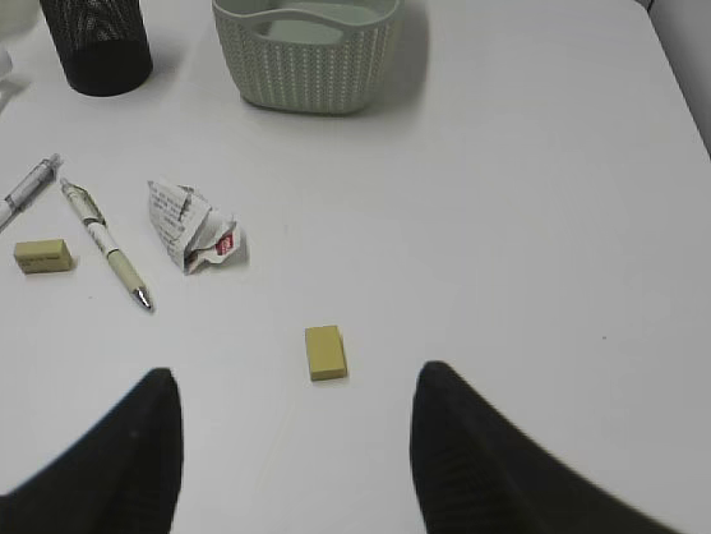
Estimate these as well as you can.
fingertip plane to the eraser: 22.4cm.
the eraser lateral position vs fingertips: Right: 2.0cm.
